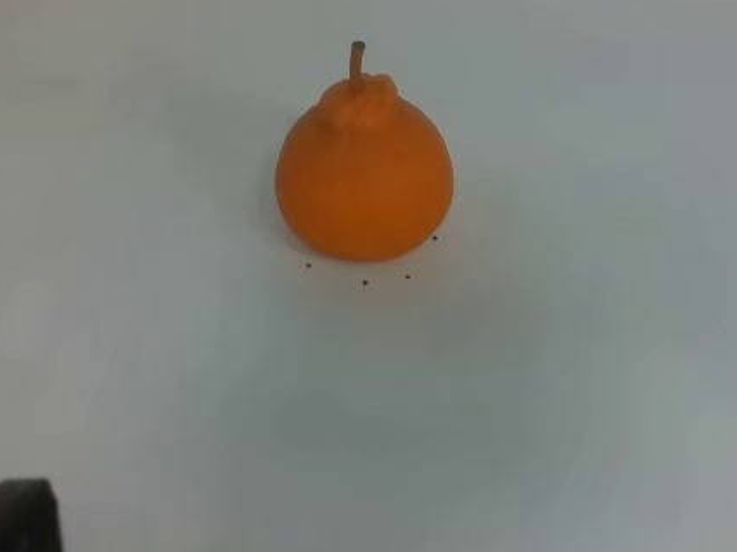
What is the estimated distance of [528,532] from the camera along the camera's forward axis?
16.19 inches

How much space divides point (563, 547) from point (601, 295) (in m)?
0.14

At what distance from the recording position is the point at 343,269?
503mm

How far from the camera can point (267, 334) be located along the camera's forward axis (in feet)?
1.56

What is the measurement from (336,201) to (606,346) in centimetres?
13.8

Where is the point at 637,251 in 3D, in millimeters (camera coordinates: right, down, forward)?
(132, -12, 513)

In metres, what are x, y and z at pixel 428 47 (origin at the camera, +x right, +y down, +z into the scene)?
(0.035, -0.135, 0.622)

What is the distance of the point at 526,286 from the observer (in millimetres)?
497

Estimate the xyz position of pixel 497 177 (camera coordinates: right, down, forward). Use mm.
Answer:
(67, -52, 548)

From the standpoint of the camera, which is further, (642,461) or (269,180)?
(269,180)

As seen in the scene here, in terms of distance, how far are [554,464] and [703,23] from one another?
34.0 centimetres

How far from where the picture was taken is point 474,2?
2.142 feet

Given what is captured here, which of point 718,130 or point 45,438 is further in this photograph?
point 718,130

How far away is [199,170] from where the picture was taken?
1.793 feet

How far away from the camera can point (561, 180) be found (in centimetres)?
54.6

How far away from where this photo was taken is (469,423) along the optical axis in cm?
44.5

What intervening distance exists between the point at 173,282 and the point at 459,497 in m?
0.17

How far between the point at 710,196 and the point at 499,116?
12.1 cm

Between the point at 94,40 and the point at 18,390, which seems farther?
the point at 94,40

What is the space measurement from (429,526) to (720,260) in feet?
0.68

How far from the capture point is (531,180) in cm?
54.6
